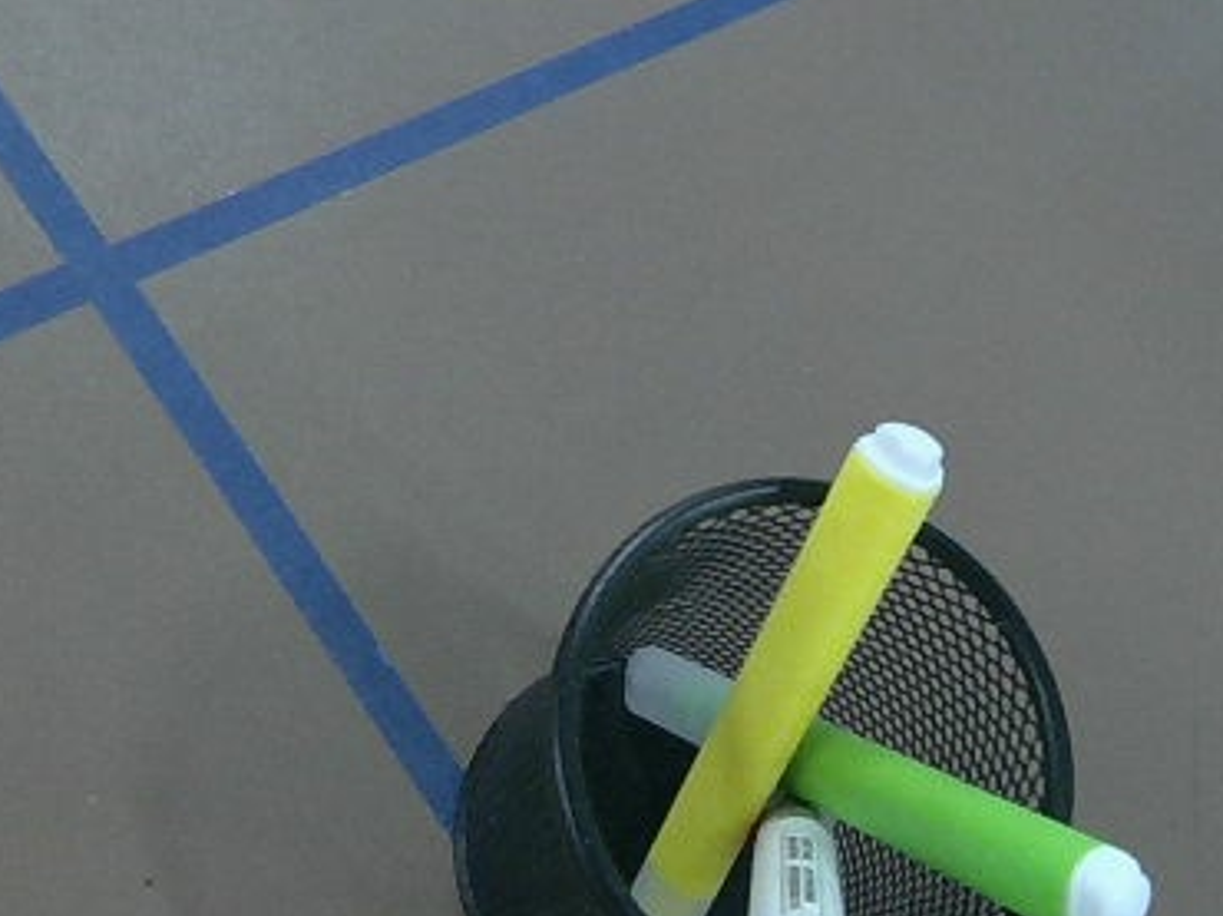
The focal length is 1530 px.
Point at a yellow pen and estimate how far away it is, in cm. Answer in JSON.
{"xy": [890, 481], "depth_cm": 24.0}
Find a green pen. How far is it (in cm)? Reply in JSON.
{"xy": [1072, 884], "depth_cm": 22.8}
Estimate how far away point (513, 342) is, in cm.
35.6
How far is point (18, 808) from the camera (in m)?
0.29
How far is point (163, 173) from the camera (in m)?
0.34
